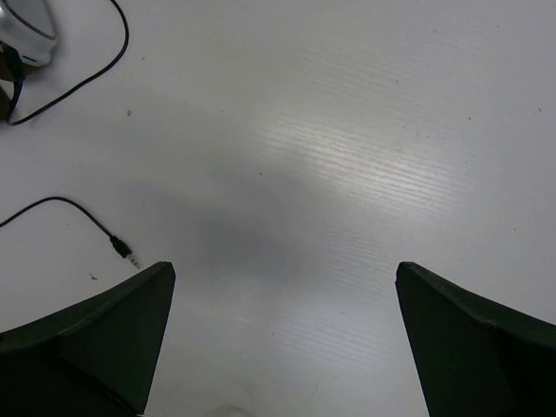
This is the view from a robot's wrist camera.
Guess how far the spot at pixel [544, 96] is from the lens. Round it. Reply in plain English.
From the lens, the spot at pixel [544, 96] is about 11 inches away.
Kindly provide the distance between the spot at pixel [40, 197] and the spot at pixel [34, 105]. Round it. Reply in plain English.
The 3D distance between the spot at pixel [40, 197] and the spot at pixel [34, 105] comes to 3 inches.
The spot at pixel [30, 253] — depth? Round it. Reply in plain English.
In this image, the depth of the spot at pixel [30, 253] is roughly 12 inches.
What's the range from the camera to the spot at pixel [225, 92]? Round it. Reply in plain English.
The spot at pixel [225, 92] has a depth from the camera of 12 inches.
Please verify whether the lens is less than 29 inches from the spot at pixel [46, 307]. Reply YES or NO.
YES.
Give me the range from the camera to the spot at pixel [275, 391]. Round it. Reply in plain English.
From the lens, the spot at pixel [275, 391] is about 13 inches away.
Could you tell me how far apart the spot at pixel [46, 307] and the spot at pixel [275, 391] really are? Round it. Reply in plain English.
In the real scene, the spot at pixel [46, 307] and the spot at pixel [275, 391] are separated by 8 inches, point to point.
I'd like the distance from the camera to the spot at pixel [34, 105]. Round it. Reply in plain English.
In this image, the depth of the spot at pixel [34, 105] is roughly 12 inches.
